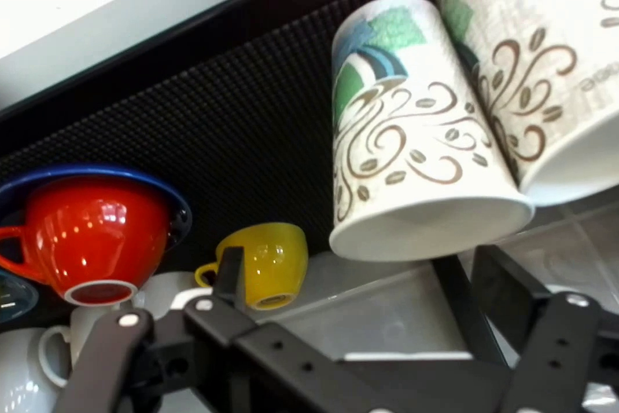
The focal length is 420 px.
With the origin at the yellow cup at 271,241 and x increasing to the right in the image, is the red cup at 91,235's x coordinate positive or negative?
Negative.
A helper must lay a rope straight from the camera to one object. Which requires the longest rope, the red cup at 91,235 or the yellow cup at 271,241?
The yellow cup.
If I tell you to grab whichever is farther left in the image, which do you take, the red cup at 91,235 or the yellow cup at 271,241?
The red cup.
